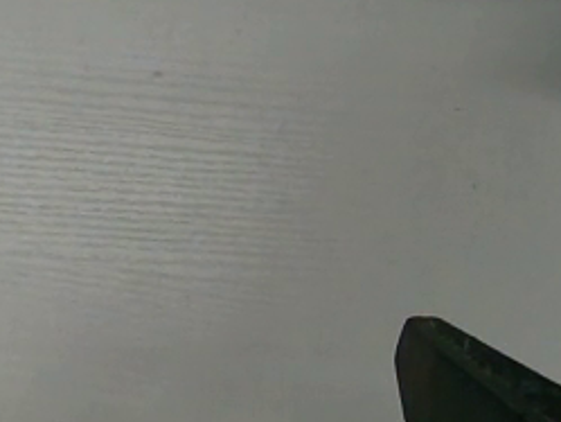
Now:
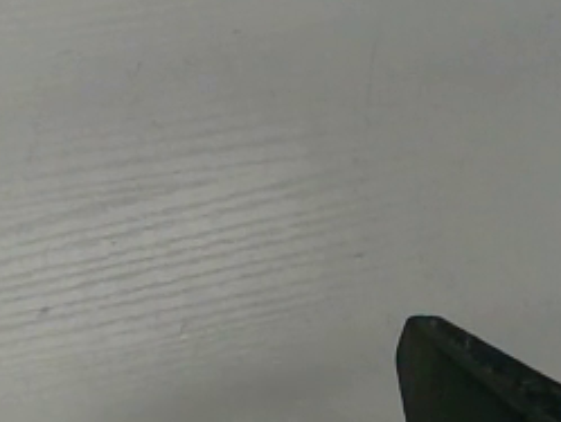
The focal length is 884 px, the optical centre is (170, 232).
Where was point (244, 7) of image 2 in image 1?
out of view
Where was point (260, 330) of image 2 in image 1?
[352, 149]
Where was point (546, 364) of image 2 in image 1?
out of view
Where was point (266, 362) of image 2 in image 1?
[351, 180]
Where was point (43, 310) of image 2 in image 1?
[158, 73]
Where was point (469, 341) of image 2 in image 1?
on the gripper
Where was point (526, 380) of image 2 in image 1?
on the gripper
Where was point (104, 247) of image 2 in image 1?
[230, 32]
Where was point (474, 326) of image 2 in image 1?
[543, 202]
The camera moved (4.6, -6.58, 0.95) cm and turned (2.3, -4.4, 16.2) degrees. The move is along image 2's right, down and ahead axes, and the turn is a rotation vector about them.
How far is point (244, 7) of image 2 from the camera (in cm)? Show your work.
In image 1: out of view, so can't triangulate
Depth by eye ~ 29.3 cm
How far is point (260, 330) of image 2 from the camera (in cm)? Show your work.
In image 1: (352, 149)
Lens distortion: small
Without the rotation = (352, 149) rotated by (-2.3, 4.4, -16.2) degrees = (396, 125)
Disparity in y = 125 - 330 = -205 px
Pixels from centre = 125 - 232 = -107 px
Depth = (focal length * move down - pixels from centre * move ahead) / disparity = (884 * (-6.58) - (-107) * 0.95) / (-205) = (-5816.72 - (-101.65)) / (-205) = -5715.07 / (-205) = 27.9 cm
